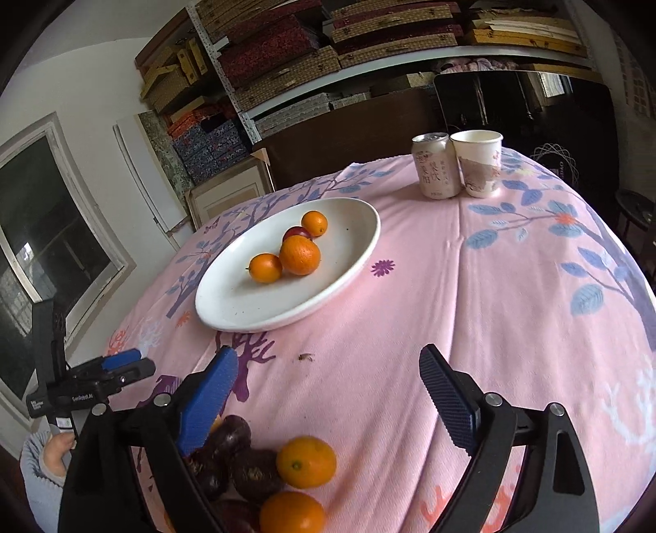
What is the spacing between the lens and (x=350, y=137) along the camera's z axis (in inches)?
39.77

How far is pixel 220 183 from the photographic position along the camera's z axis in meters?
1.28

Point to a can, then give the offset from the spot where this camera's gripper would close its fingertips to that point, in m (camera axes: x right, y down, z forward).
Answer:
(435,166), offset (0.142, -0.190, 0.167)

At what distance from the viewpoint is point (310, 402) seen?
7.04 inches

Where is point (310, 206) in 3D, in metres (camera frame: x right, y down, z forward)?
(-0.030, -0.119, 0.395)

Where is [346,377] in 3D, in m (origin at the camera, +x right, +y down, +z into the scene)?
(0.013, 0.075, 0.185)

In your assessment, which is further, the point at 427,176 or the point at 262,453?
the point at 427,176

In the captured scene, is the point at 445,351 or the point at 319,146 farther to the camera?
the point at 319,146

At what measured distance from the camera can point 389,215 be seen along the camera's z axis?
13.55 inches

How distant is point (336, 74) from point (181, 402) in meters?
1.22

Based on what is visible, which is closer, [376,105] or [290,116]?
[376,105]

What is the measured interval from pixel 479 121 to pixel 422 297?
37.91 inches

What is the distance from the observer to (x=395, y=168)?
0.47 metres

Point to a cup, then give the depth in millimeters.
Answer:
(477, 162), 255 millimeters

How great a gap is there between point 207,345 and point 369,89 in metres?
1.32

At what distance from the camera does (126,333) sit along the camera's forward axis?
0.38m

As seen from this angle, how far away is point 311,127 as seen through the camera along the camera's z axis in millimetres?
1029

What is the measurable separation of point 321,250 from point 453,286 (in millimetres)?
178

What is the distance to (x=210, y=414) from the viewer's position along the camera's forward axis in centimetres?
8.0
